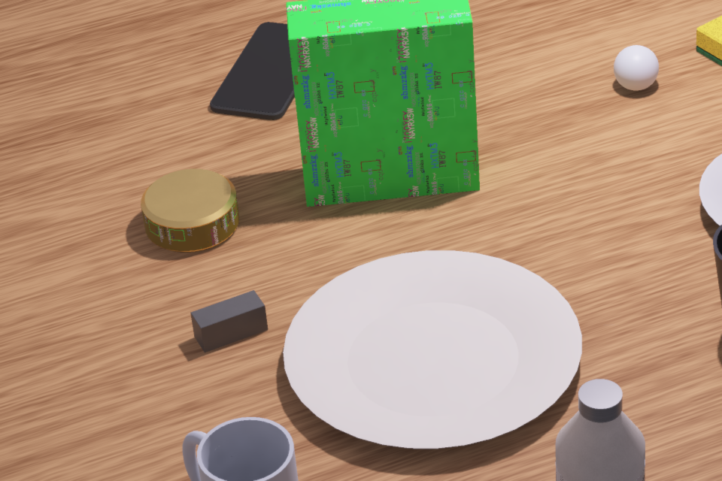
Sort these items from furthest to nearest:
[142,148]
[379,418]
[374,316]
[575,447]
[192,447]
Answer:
[142,148] → [374,316] → [379,418] → [192,447] → [575,447]

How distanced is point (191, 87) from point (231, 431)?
0.604 m

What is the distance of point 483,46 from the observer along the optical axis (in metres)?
2.052

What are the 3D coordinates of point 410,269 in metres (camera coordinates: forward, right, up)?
(1.765, 0.042, -0.025)

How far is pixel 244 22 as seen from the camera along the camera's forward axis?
2119 mm

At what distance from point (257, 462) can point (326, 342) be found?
19.8 cm

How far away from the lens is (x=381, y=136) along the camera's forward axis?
1.825 metres

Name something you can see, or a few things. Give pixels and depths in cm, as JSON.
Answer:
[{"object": "can", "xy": [190, 210], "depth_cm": 181.8}, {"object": "bottle", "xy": [600, 439], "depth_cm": 142.1}]

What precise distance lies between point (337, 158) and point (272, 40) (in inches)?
10.90

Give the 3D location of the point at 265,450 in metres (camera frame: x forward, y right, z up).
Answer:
(1.521, -0.070, -0.154)

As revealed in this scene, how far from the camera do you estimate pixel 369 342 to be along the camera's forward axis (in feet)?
5.614

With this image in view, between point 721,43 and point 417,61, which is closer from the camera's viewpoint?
point 417,61

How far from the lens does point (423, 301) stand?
1.746m

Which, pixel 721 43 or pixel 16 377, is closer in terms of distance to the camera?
pixel 16 377

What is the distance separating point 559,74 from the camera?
2.005 meters

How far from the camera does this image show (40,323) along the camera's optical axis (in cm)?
176.6

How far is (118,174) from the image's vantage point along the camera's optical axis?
1927 millimetres

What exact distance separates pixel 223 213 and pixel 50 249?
0.162m
